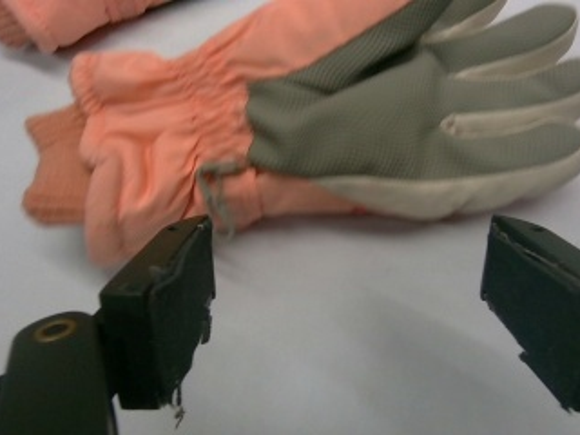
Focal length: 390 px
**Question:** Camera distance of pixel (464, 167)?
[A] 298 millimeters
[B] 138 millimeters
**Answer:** B

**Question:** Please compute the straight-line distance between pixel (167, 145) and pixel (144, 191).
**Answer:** 19 millimeters

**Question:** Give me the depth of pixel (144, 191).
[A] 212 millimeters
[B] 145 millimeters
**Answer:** B

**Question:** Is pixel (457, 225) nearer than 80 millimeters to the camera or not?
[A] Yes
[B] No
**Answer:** B

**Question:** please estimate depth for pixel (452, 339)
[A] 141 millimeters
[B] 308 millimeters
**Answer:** A

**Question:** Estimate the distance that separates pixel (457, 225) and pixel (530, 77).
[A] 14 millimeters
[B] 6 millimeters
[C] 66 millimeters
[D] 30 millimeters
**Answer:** C

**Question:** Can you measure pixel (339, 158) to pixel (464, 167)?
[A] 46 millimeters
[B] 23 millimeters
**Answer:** A

